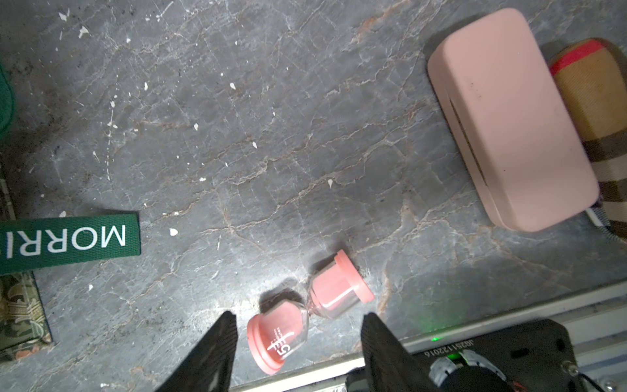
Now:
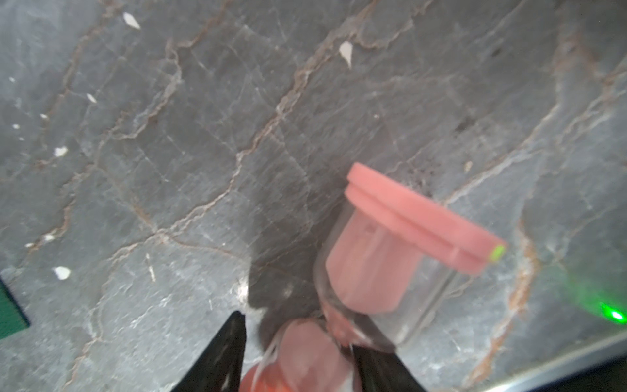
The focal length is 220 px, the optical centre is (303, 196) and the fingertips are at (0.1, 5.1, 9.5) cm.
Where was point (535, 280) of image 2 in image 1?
[389, 299]
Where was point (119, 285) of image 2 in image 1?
[199, 246]
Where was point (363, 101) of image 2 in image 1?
[332, 201]
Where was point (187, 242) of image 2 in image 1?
[241, 235]
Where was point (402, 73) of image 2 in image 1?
[348, 196]
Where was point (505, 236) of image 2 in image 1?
[378, 274]
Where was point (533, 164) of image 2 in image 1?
[391, 246]
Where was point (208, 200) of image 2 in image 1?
[258, 220]
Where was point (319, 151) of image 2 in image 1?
[311, 215]
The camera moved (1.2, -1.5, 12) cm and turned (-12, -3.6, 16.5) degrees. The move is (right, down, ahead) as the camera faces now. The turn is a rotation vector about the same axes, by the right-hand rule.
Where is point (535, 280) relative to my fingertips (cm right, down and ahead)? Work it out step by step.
In image 1: (389, 299)
Lens distortion: small
Corrected for the turn = (389, 299) rotated by (12, 3.6, -16.5) degrees = (418, 221)
Parallax in x = 418 - 535 = -117 px
Pixels from centre = 418 - 303 = 115 px
Depth = (focal length * move right - pixels from centre * move ahead) / parallax = (220 * 1.2 - 115 * 12) / (-117) = (264 - 1380) / (-117) = -1116 / (-117) = 9.5 cm
Right of the camera ≈ 10.1 cm
Down from the camera ≈ 3.4 cm
From the fingertips = (right, down, depth) - fingertips = (10.1, 3.4, 9.5) - (0.1, 5.1, 9.5) = (10.0, -1.7, 0.0) cm
If I closed now, would that point be between the fingertips? no
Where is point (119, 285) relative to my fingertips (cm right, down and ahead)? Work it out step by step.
In image 1: (199, 246)
Lens distortion: small
Corrected for the turn = (199, 246) rotated by (12, 3.6, -16.5) degrees = (230, 223)
Parallax in x = 230 - 119 = 111 px
Pixels from centre = 230 - 303 = -73 px
Depth = (focal length * move right - pixels from centre * move ahead) / parallax = (220 * 1.2 - (-73) * 12) / 111 = (264 - (-876)) / 111 = 1140 / 111 = 10.3 cm
Right of the camera ≈ -8.6 cm
Down from the camera ≈ 3.9 cm
From the fingertips = (right, down, depth) - fingertips = (-8.6, 3.9, 10.3) - (0.1, 5.1, 9.5) = (-8.7, -1.2, 0.8) cm
If I closed now, would that point be between the fingertips? no
